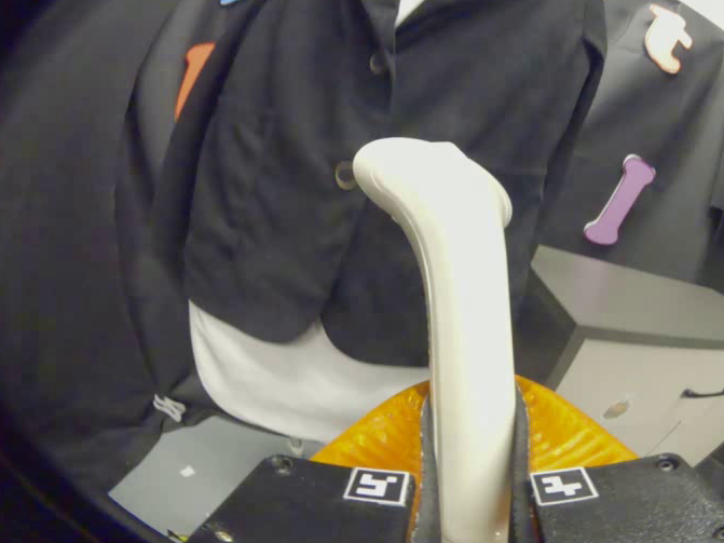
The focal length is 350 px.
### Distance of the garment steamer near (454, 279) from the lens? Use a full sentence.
The distance from the camera to the garment steamer near (454, 279) comes out to 12.1 centimetres.

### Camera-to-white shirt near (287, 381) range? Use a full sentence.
Measured from the camera, the white shirt near (287, 381) is 35.9 centimetres away.

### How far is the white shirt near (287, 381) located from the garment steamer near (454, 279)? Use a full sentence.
The segment joining the white shirt near (287, 381) and the garment steamer near (454, 279) has a length of 29.9 centimetres.

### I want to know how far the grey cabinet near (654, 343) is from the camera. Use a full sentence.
The grey cabinet near (654, 343) lies at roughly 22.8 centimetres from the camera.

